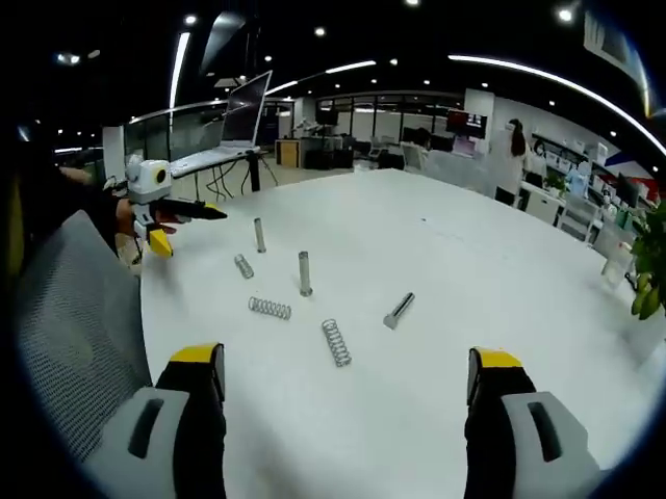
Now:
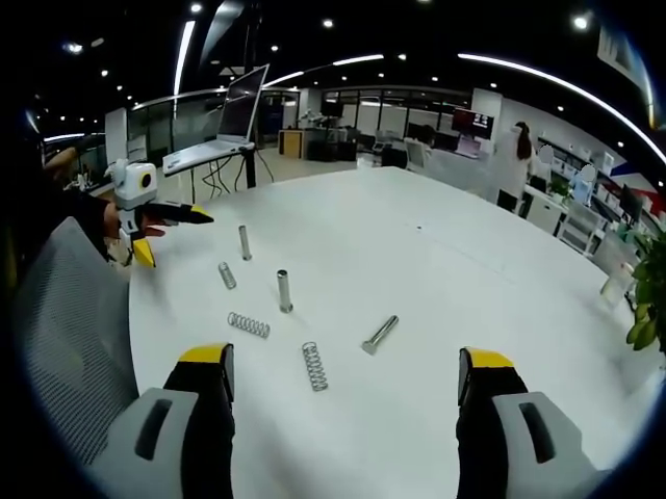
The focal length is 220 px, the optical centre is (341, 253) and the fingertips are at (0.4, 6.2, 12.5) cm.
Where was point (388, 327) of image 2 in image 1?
[406, 302]
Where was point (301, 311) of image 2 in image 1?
[320, 295]
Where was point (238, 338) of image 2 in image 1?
[259, 321]
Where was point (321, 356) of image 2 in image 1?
[340, 332]
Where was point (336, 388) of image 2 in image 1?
[358, 363]
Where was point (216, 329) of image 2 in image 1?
[236, 314]
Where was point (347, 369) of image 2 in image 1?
[368, 344]
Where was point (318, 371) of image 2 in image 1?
[341, 346]
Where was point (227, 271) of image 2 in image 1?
[243, 262]
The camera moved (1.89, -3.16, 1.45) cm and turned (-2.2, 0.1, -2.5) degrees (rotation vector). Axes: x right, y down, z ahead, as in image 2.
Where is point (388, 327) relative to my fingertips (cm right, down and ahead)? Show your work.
In image 1: (406, 302)
Lens distortion: small
Corrected for the turn = (406, 302) rotated by (2.2, -0.1, 2.5) degrees = (403, 296)
Shift in y = 296 - 327 = -31 px
Pixels from centre = 296 - 253 = 43 px
Depth = (focal length * move down - pixels from centre * move ahead) / shift = (220 * (-3.16) - 43 * 1.45) / (-31) = (-695.2 - 62.35) / (-31) = -757.55 / (-31) = 24.4 cm
Right of the camera: about 5.6 cm
Down from the camera: about 8.7 cm
From the fingertips = (right, down, depth) - fingertips = (5.6, 8.7, 24.4) - (0.4, 6.2, 12.5) = (5.2, 2.5, 11.9) cm
Would the fingertips close on that exact spot? no
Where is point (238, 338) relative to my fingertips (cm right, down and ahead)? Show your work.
In image 1: (259, 321)
Lens distortion: too large to triangulate
Depth by eye: about 21.7 cm
Right of the camera: about -11.6 cm
Down from the camera: about 9.6 cm
From the fingertips = (right, down, depth) - fingertips = (-11.6, 9.6, 21.7) - (0.4, 6.2, 12.5) = (-12.0, 3.4, 9.2) cm
Would the fingertips close on that exact spot? no
